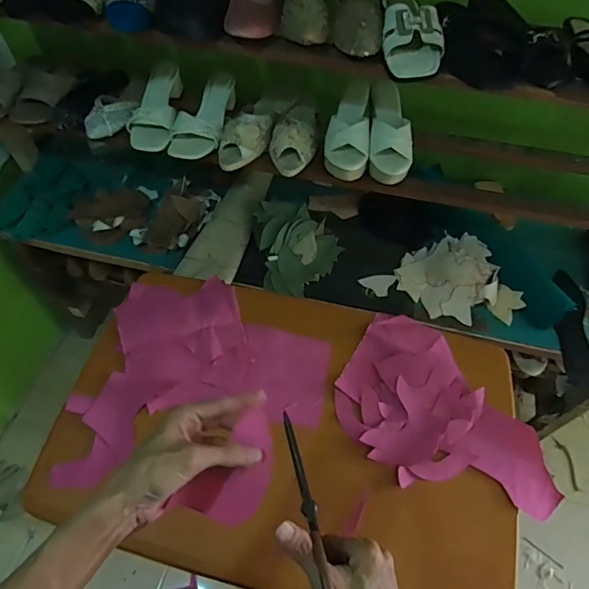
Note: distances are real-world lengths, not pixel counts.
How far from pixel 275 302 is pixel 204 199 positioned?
1.253 feet

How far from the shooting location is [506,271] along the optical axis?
106.4 cm

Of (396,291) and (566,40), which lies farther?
(396,291)

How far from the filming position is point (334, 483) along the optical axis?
2.352 ft

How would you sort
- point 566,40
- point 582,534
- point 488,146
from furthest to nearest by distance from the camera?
point 582,534 → point 488,146 → point 566,40

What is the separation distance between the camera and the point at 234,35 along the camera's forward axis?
68.9 centimetres

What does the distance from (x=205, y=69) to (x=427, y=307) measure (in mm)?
725

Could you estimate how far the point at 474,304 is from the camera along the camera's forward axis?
1.009 m

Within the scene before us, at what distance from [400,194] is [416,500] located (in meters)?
0.546

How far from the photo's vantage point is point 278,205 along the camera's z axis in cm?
107.7

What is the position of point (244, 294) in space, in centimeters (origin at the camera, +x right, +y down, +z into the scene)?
(-9.8, 0.0, 92.5)

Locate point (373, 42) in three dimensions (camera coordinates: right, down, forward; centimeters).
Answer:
(11.7, -37.2, 69.2)

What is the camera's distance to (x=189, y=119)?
0.909 meters

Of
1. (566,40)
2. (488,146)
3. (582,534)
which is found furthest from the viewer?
(582,534)

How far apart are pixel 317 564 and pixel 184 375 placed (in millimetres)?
483

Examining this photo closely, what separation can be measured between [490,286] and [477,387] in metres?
0.275

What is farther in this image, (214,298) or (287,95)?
(287,95)

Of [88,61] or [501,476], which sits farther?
[88,61]

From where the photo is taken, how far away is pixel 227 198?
1111mm

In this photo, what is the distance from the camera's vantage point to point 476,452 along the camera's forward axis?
2.500 feet

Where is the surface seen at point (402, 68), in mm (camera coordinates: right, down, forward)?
(157, -329, 681)

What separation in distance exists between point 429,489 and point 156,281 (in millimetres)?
604

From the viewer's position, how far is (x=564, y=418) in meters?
1.279
